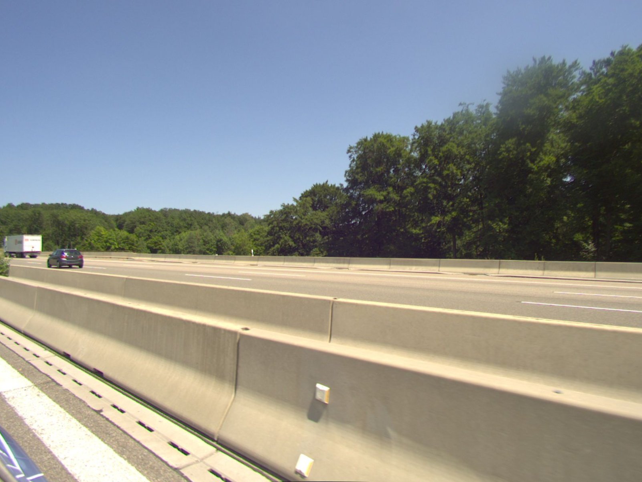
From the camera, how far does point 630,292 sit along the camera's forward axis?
44.1ft

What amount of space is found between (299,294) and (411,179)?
52.9 m

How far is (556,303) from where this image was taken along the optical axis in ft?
34.6

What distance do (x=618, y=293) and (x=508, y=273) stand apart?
350 inches

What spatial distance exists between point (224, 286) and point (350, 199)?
2007 inches

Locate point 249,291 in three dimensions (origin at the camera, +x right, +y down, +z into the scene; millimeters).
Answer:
(-2324, 1576, 13027)

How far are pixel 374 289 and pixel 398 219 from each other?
156 feet

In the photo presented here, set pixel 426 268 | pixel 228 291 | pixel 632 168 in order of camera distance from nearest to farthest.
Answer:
pixel 228 291 < pixel 426 268 < pixel 632 168

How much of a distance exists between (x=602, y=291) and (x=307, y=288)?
32.9ft

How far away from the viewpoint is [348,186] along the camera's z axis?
218ft

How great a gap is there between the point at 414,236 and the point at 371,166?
645 inches

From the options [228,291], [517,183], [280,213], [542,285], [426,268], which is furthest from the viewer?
[280,213]

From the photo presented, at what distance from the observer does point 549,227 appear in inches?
1614

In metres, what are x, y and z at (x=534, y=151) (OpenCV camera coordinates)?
(23.61, -9.61, 44.21)

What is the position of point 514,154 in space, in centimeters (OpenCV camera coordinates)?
(2057, -891, 4257)

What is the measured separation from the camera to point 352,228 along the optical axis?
70563mm

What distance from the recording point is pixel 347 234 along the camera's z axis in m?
70.6

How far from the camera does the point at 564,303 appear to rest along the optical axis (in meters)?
10.7

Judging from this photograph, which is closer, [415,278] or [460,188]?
[415,278]

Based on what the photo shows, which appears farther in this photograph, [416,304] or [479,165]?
[479,165]

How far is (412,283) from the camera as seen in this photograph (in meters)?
16.6

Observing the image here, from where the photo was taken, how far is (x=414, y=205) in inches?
2205
